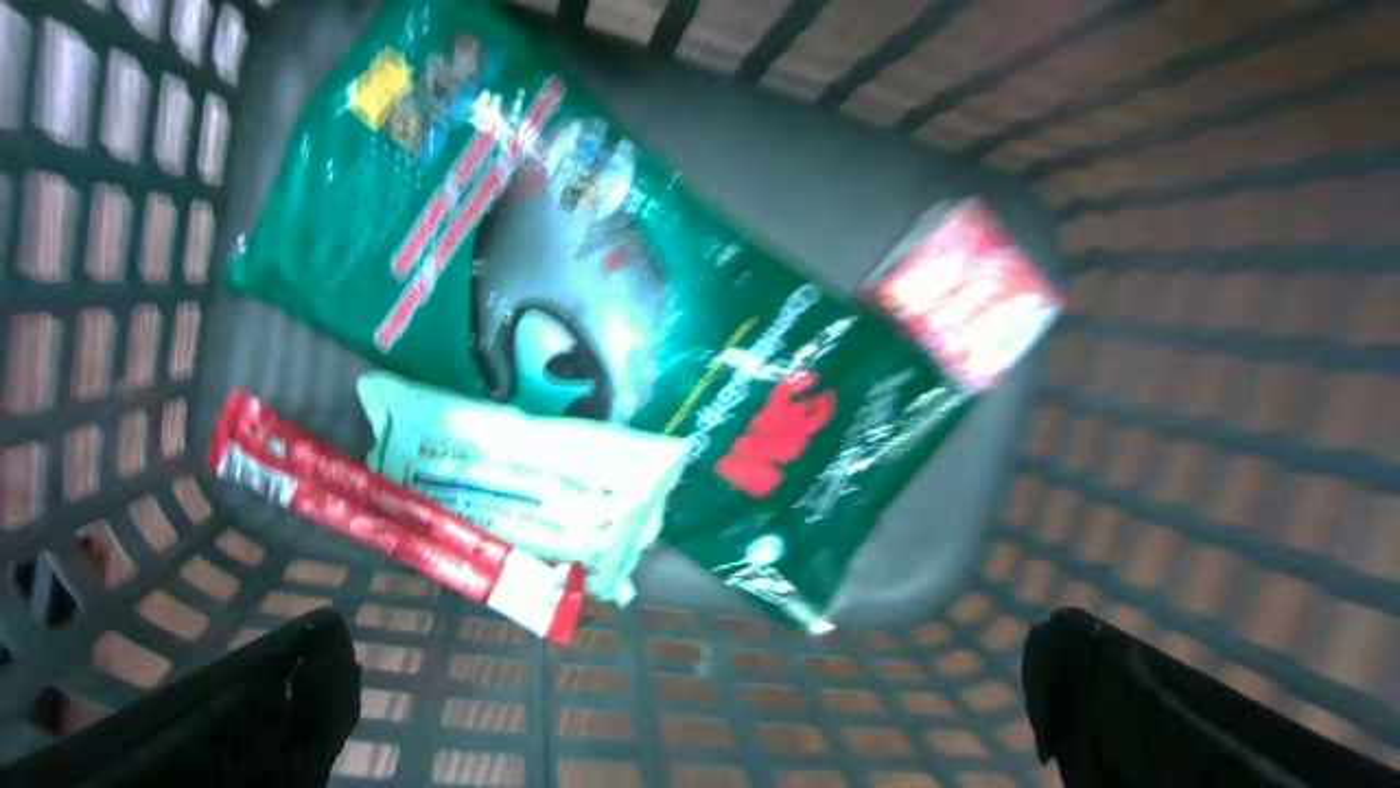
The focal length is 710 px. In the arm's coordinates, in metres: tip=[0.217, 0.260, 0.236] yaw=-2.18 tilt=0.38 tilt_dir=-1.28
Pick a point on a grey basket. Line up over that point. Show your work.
Grey basket: pixel (1160, 489)
Going straight down, the gripper lands at: (581, 400)
Gap right in the image ~ 0.221 m
Gap up in the image ~ -0.032 m
Image right, in the arm's axes = (cos(yaw), sin(yaw)) = (cos(-2.18), sin(-2.18)) = (-0.572, -0.820)
Image up, in the arm's axes = (-sin(yaw), cos(yaw)) = (0.820, -0.572)
Move = gap right * image right + gap up * image up = 0.221 * (-0.572, -0.820) + (-0.032) * (0.820, -0.572) = (-0.153, -0.163) m
New position = tip + move = (0.217, 0.260) + (-0.153, -0.163) = (0.064, 0.097) m
Length of the move = sqrt((-0.153)**2 + (-0.163)**2) = 0.224 m
Lined up to begin with (within 0.02 m)? 0.224 >= 0.02, so no
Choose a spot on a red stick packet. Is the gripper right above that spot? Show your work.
Red stick packet: pixel (270, 458)
Going straight down, the gripper lands at: (581, 400)
Gap right in the image ~ -0.115 m
Gap up in the image ~ -0.018 m
Image right, in the arm's axes = (cos(yaw), sin(yaw)) = (cos(-2.18), sin(-2.18)) = (-0.572, -0.820)
Image up, in the arm's axes = (-sin(yaw), cos(yaw)) = (0.820, -0.572)
Move = gap right * image right + gap up * image up = -0.115 * (-0.572, -0.820) + (-0.018) * (0.820, -0.572) = (0.051, 0.105) m
New position = tip + move = (0.217, 0.260) + (0.051, 0.105) = (0.268, 0.365) m
Length of the move = sqrt(0.051**2 + 0.105**2) = 0.117 m
Lined up (within 0.02 m)? 0.117 >= 0.02, so no
